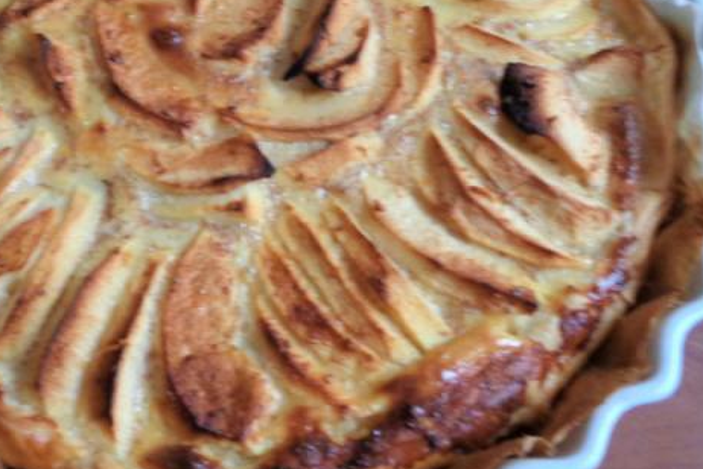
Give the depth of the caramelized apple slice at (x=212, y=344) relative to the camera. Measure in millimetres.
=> Roughly 446 millimetres.
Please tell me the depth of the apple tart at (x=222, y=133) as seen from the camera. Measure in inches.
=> Roughly 19 inches.
